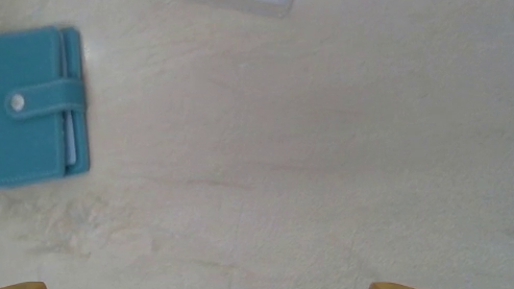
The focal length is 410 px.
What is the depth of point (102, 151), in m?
0.261
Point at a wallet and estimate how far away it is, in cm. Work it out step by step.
Position in the image: (22, 75)
Endpoints: (15, 32), (25, 183)
Size in pixels = √((25 - 15)² + (183 - 32)²) = 151 px
True size ≈ 10.4 cm
Depth = focal length × true size / size in pixels = 410 × 10.4 / 151 = 28.2 cm
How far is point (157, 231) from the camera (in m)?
0.238
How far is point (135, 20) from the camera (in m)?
0.270
